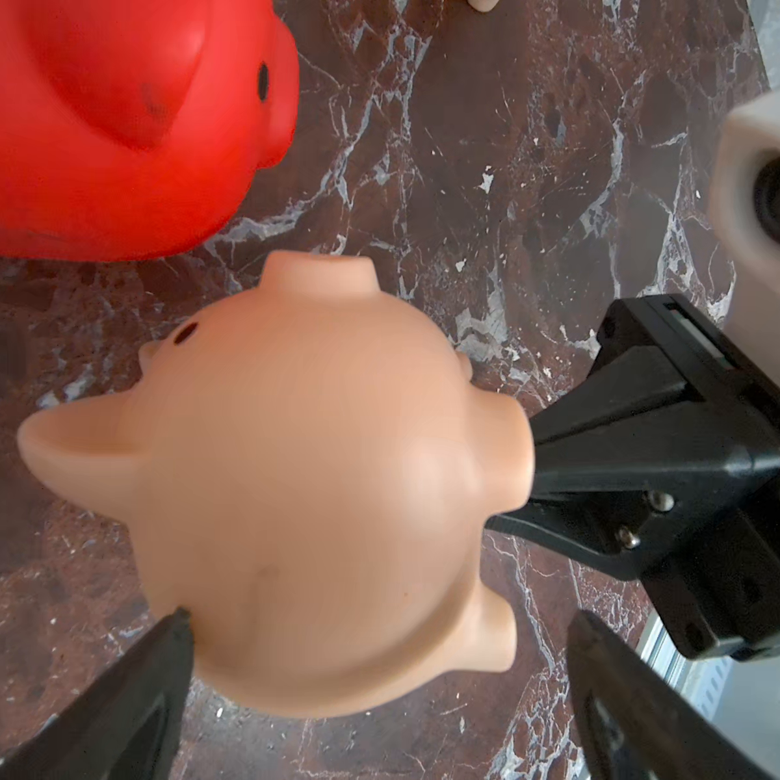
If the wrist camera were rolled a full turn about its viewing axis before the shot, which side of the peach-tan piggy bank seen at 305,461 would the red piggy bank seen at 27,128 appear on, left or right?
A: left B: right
A
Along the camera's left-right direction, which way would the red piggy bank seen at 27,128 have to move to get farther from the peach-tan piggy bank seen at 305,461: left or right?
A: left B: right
A
